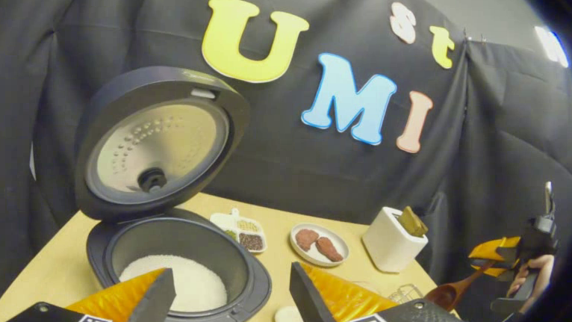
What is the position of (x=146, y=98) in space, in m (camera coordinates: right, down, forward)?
(-0.127, -0.068, 0.188)

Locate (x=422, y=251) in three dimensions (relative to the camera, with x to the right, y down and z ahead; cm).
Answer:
(78.6, 54.2, 106.9)

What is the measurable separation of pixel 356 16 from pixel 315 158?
68.5 centimetres

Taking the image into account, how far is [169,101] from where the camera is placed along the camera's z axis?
213 millimetres

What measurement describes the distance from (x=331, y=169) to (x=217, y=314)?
0.79 meters

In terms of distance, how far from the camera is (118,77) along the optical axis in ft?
0.59

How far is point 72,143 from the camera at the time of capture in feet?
1.92

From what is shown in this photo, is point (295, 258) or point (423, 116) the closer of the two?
point (295, 258)

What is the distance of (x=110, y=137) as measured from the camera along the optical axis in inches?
7.81

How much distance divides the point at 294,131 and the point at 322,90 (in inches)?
8.01

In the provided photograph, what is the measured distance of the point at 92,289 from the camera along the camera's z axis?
0.27m

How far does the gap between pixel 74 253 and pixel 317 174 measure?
2.829 ft

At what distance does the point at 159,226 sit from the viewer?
343mm

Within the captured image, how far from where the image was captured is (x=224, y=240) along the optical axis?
378 millimetres

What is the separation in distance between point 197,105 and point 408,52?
41.13 inches

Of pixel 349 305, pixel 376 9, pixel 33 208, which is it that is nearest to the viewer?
pixel 349 305

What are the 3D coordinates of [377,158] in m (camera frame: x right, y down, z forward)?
(0.411, -0.015, 1.007)

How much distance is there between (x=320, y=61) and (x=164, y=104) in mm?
719

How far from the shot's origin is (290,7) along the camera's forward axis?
69.2 centimetres

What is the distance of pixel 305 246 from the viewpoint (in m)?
0.68

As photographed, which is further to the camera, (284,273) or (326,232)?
(326,232)

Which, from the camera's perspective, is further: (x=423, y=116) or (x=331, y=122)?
(x=423, y=116)

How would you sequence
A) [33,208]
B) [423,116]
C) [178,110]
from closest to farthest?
[178,110], [33,208], [423,116]
